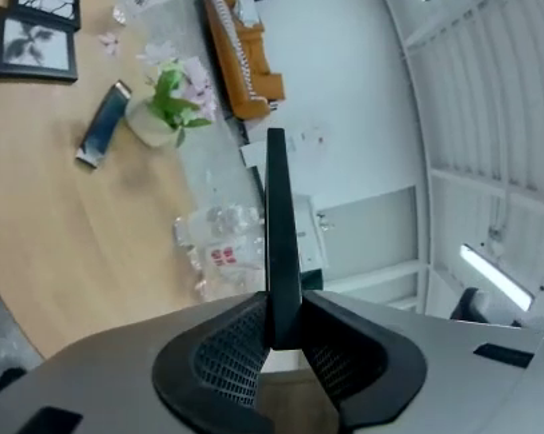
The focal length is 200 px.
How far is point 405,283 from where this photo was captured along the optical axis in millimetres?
3656

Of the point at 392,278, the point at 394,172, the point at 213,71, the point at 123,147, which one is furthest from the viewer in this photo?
the point at 392,278

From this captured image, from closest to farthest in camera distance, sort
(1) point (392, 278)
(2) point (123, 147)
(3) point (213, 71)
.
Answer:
(2) point (123, 147) < (3) point (213, 71) < (1) point (392, 278)

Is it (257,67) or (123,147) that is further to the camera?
(257,67)

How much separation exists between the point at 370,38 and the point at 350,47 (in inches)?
14.42

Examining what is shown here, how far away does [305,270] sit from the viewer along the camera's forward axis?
304.1 centimetres

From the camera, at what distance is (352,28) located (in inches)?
80.98

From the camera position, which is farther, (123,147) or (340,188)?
(340,188)

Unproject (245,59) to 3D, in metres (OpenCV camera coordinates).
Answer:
(-0.353, -1.946, 2.068)

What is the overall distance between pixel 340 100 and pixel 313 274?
2.71 metres

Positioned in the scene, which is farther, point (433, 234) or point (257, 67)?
point (433, 234)

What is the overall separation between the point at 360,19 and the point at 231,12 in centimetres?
184.7

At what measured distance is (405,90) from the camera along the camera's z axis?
2302 mm

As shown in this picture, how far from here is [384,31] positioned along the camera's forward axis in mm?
1996

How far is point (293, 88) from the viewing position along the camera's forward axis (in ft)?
8.22

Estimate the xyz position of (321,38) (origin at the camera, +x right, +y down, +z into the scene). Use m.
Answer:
(0.687, -2.523, 2.174)

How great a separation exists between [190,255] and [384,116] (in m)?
3.14

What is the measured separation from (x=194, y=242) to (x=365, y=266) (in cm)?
375.5

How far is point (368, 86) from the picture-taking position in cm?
236.5

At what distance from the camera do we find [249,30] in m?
2.06

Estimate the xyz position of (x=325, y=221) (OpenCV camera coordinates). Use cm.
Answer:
(87.4, 7.3, 325.2)

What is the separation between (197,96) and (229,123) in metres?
2.21

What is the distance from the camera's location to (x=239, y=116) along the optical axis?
234.6cm
